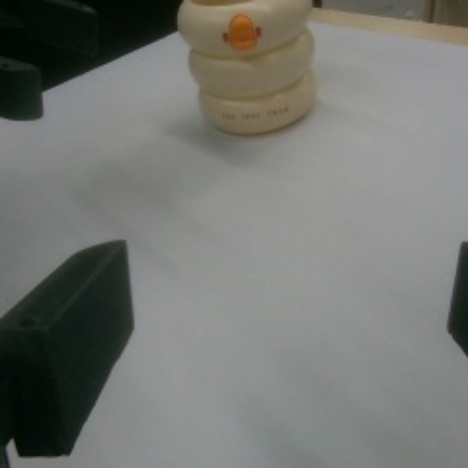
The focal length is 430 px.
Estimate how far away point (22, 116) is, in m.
0.177
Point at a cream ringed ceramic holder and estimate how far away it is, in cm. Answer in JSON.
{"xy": [250, 39], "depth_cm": 28.9}
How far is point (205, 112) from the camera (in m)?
0.354
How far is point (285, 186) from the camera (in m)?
0.298
